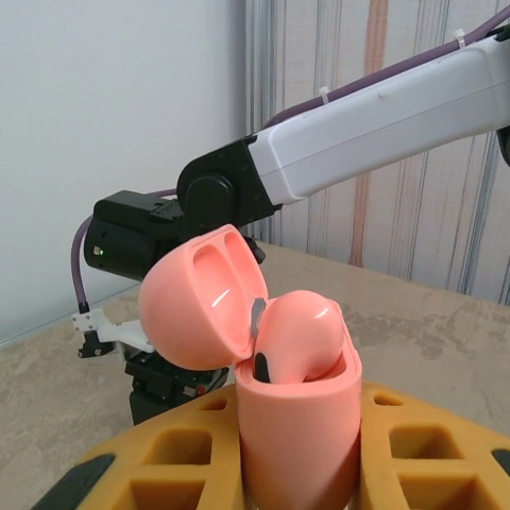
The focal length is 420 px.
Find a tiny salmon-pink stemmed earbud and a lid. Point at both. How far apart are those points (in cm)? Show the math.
Tiny salmon-pink stemmed earbud: pixel (301, 334), depth ≈ 6.7 cm
Lid: pixel (201, 289), depth ≈ 6.7 cm
Gap in the image plane ≈ 1.8 cm
Depth gap = 6.7 − 6.7 = 0.0 cm
Distance = √(gap in the image plane² + depth gap²) = √(1.8² + 0.0²) = 1.8 cm
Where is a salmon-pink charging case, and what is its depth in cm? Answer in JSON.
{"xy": [298, 429], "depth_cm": 6.0}
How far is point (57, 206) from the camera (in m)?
0.65
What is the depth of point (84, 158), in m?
0.67
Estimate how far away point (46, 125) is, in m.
0.60
